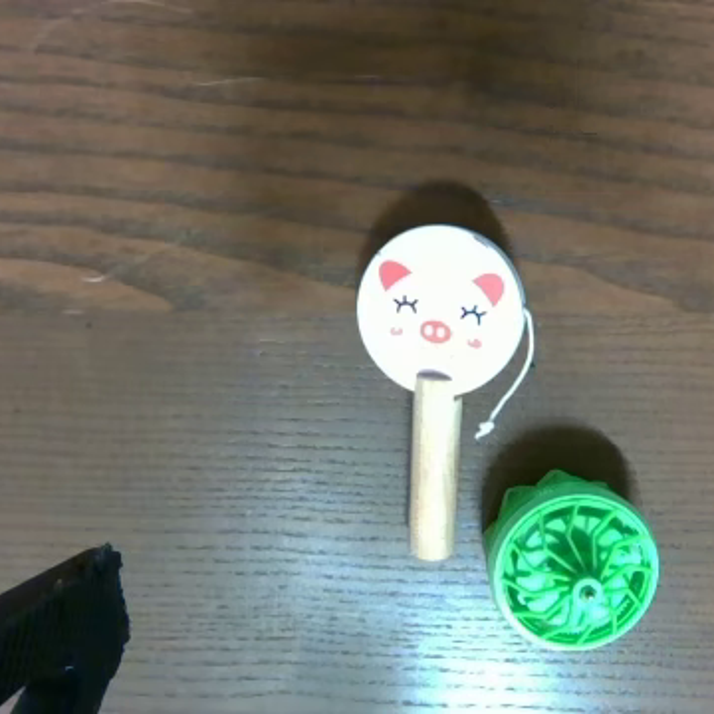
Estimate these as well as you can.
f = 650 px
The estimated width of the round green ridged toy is 51 mm.
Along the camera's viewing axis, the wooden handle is 191 mm out.
